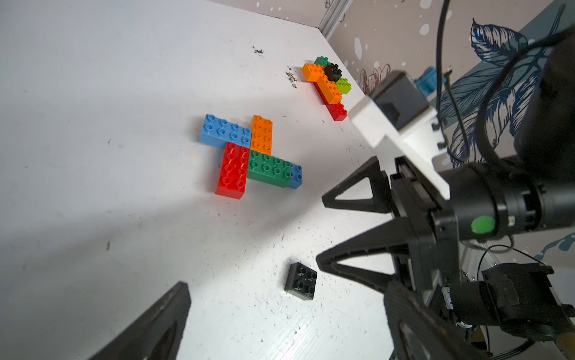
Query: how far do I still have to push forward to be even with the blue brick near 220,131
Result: 7.7 in.
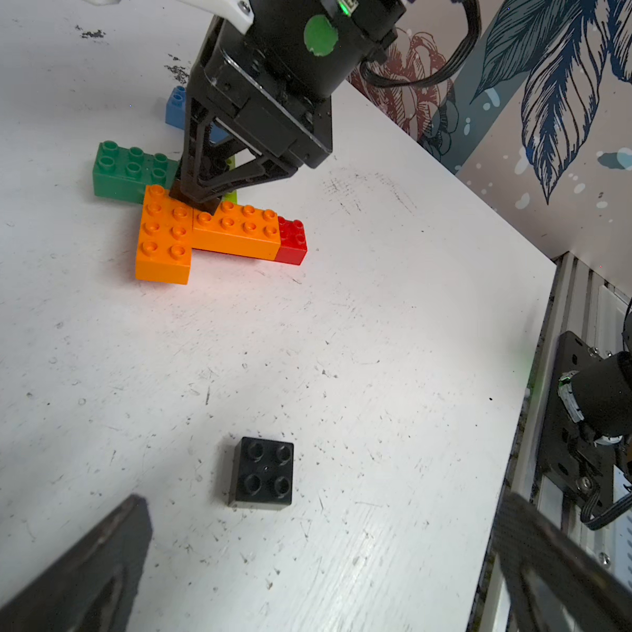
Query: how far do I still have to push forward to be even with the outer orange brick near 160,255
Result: 6.0 in.
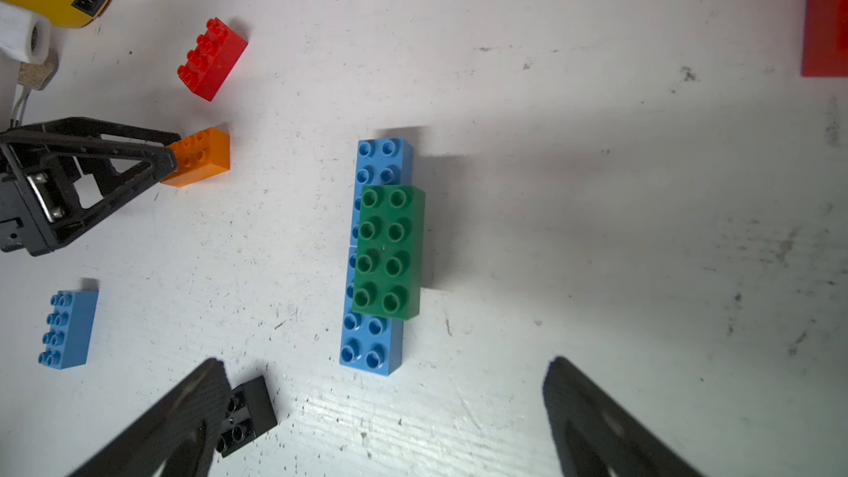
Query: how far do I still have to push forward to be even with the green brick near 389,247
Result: 3.0 in.
